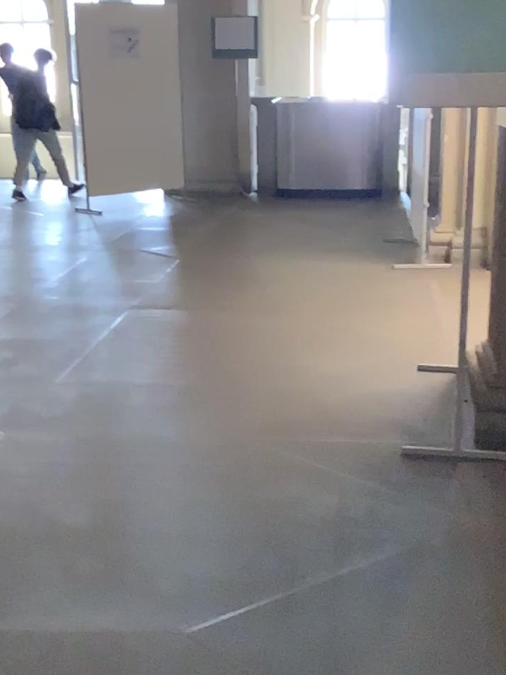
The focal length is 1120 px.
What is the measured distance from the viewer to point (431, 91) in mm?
844

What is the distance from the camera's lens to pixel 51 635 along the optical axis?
9.66 feet

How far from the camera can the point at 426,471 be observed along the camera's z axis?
405 cm

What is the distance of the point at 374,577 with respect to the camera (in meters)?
3.25

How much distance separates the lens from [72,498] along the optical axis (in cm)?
388

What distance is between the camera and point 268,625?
9.78 feet

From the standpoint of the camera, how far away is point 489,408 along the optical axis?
4.32 m
